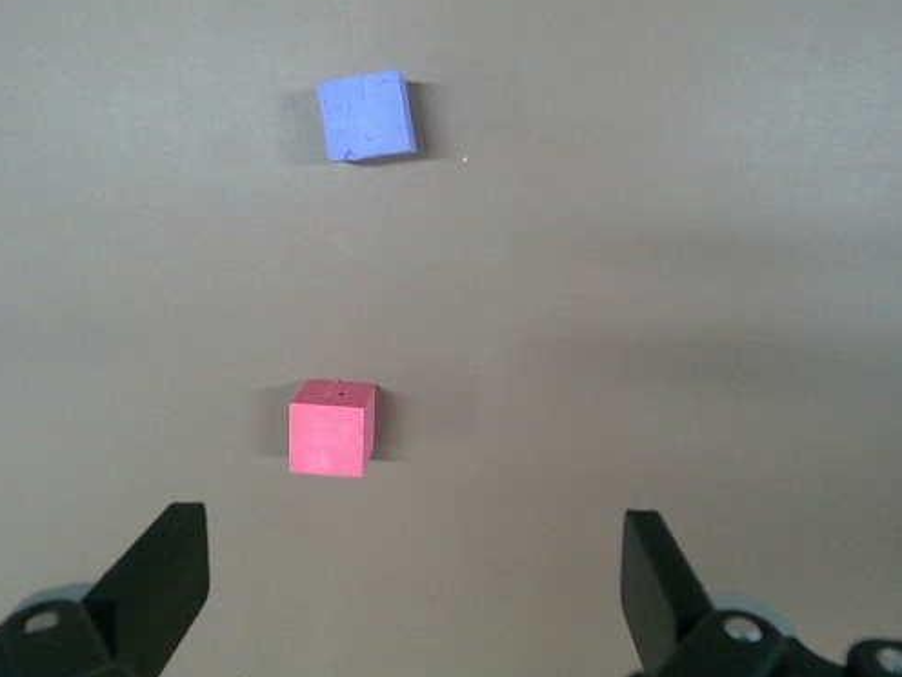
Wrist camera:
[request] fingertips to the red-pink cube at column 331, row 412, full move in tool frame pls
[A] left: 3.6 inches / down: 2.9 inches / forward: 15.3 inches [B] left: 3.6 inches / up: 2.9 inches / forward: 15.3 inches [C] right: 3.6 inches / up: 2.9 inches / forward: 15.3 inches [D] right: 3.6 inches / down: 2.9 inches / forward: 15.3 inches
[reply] A
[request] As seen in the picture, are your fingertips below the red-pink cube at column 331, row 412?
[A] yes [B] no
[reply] A
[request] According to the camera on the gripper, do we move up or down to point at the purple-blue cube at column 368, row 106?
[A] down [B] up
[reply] B
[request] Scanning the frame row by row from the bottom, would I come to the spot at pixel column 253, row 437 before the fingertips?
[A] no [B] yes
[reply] A
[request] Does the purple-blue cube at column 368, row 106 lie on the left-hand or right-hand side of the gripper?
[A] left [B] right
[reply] A
